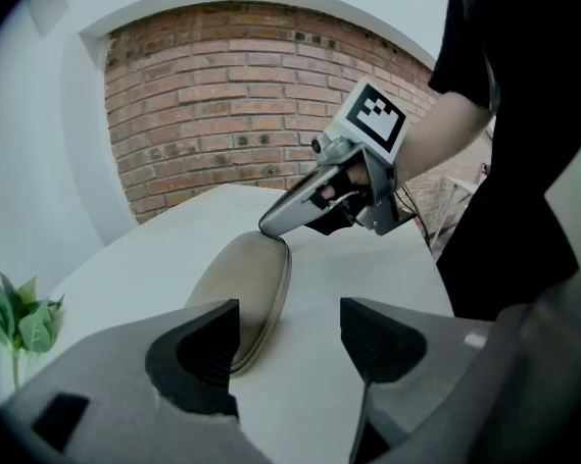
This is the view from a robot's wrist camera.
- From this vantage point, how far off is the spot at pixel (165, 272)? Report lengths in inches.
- 7.2 inches
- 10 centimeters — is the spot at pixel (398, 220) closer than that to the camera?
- No
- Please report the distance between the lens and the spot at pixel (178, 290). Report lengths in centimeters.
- 16.3 centimeters
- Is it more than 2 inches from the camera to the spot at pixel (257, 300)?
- Yes
